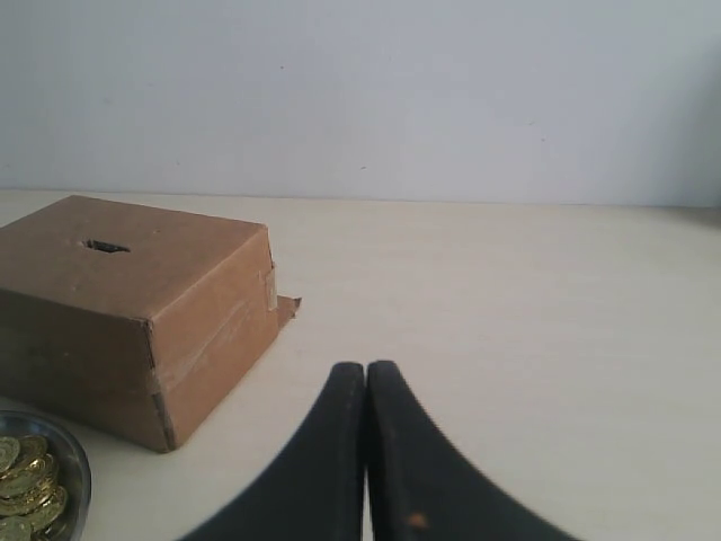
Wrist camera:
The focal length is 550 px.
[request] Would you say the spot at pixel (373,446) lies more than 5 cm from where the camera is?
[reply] Yes.
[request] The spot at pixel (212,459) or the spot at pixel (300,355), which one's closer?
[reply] Out of the spot at pixel (300,355) and the spot at pixel (212,459), closest to the camera is the spot at pixel (212,459).
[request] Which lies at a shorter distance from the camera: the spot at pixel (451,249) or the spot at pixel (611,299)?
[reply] Of the spot at pixel (451,249) and the spot at pixel (611,299), the one in front from the camera's view is the spot at pixel (611,299).
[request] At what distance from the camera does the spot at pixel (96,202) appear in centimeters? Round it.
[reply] The distance from the camera to the spot at pixel (96,202) is 45 cm.
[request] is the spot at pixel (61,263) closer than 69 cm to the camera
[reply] Yes.
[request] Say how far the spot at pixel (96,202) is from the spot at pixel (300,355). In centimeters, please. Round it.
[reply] Measured in 3D, the distance from the spot at pixel (96,202) to the spot at pixel (300,355) is 21 cm.
